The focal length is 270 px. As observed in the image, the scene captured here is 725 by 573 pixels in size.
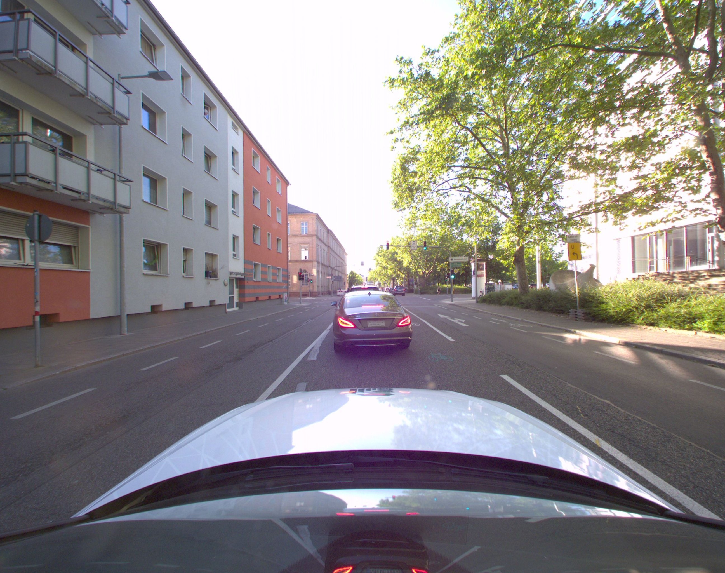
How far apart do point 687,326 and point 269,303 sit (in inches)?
916

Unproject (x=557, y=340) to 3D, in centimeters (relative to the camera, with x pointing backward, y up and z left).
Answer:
(-761, -154, -534)

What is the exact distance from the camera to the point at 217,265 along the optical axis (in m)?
15.2

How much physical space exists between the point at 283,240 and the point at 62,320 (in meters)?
19.7

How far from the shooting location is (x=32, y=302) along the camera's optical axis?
6.82m

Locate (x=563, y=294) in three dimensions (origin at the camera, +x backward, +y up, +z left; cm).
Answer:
(-1263, -43, -910)

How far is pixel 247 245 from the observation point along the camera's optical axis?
1881 cm

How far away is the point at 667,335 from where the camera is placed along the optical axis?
730cm

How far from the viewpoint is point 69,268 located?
7.96 meters

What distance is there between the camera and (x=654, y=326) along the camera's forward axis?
836 centimetres

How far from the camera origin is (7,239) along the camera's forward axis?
675 centimetres

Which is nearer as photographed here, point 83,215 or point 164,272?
point 83,215

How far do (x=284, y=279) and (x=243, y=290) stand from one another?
26.9ft

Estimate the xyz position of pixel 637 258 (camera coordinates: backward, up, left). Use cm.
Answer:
(-2255, 219, -2240)

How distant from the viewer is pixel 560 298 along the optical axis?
41.6 feet

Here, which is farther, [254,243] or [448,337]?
[254,243]

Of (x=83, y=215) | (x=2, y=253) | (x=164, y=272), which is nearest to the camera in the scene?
(x=2, y=253)

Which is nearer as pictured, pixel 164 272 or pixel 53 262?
pixel 53 262

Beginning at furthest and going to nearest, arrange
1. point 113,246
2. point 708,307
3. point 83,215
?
point 113,246
point 83,215
point 708,307

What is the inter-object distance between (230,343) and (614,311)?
12.9m

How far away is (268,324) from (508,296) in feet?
48.5

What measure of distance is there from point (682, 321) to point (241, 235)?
813 inches

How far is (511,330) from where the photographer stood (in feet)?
31.4
